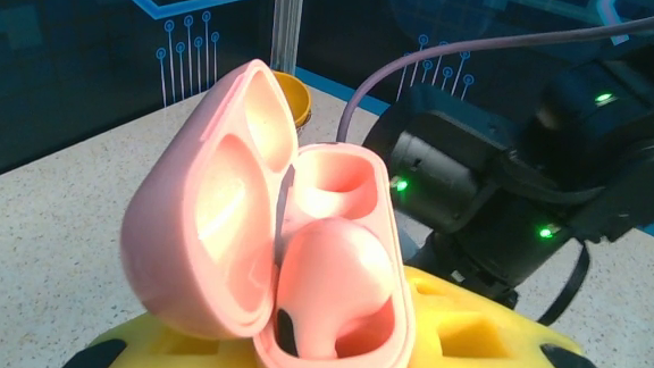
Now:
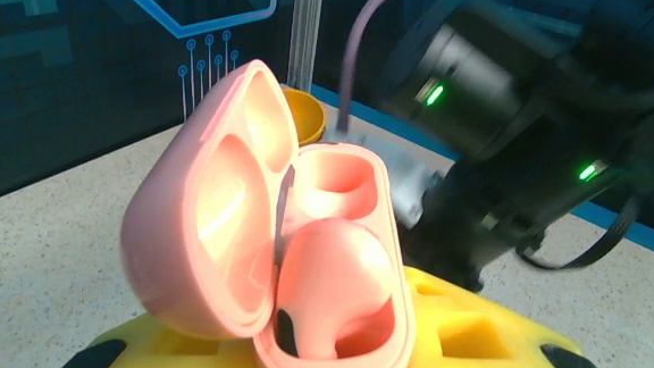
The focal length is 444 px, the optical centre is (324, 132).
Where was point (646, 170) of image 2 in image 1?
moved
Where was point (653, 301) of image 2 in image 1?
[640, 280]
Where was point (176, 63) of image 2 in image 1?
[154, 45]
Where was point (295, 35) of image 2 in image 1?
[278, 16]
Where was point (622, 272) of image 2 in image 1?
[610, 251]
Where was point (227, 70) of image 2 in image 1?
[208, 54]
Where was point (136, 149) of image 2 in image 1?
[114, 135]
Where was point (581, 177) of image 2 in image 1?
moved
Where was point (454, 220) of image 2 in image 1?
moved
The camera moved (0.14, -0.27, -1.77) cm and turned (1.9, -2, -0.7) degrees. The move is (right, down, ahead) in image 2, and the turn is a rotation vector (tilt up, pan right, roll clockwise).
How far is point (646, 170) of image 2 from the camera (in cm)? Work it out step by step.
Same point in image 1: it moved, so can't triangulate
Estimated depth ≈ 19.0 cm
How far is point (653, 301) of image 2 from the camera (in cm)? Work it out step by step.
Same point in image 1: (640, 280)
Lens distortion: small
Without the rotation = (640, 280) rotated by (-1.9, 2, 0.7) degrees = (666, 305)
Shift in x = 666 − 653 = 13 px
Pixels from centre = 666 − 324 = 342 px
Depth = (focal length × move right − pixels from centre × move ahead) / shift = (444 × 0.14 − 342 × (-1.77)) / 13 = (62.16 − (-605.34)) / 13 = 667.5 / 13 = 51.3 cm
